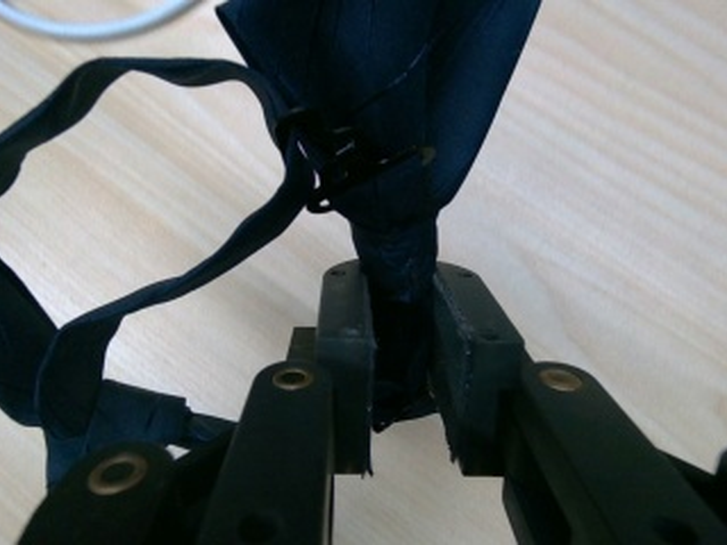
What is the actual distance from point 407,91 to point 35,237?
0.586 ft

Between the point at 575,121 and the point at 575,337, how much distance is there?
82 millimetres

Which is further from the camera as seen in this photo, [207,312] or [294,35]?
[207,312]

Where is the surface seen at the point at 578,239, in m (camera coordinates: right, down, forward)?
(0.079, -0.012, 0.184)

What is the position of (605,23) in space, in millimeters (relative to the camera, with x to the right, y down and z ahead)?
(95, -98, 195)

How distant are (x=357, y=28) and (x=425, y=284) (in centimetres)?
4.6

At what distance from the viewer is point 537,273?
18.3 centimetres

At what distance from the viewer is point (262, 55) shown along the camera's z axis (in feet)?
0.239

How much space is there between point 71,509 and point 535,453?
55 mm

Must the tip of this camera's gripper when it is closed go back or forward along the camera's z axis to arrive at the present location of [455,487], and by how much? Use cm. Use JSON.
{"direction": "forward", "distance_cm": 6.0}

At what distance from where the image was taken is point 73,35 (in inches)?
7.75

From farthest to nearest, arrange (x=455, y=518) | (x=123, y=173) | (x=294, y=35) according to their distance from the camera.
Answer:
1. (x=123, y=173)
2. (x=455, y=518)
3. (x=294, y=35)

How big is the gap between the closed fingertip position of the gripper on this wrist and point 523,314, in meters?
0.086

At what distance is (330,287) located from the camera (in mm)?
93

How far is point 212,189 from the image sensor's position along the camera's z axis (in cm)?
19.0

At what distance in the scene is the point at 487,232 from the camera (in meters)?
0.185

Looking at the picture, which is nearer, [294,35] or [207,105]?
[294,35]

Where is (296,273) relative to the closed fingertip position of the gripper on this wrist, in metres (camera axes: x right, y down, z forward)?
(-0.032, -0.006, 0.072)

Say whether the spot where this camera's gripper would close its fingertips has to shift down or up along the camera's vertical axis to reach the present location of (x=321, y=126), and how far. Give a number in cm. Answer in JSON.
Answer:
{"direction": "up", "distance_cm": 2.9}

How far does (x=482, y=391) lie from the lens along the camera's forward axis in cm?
7.6

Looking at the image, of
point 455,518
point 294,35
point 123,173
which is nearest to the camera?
point 294,35

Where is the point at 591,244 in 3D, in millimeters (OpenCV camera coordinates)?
(84, -10, 183)

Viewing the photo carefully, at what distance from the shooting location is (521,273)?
0.183 metres

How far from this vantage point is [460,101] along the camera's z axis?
7.9 cm

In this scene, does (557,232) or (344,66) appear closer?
(344,66)
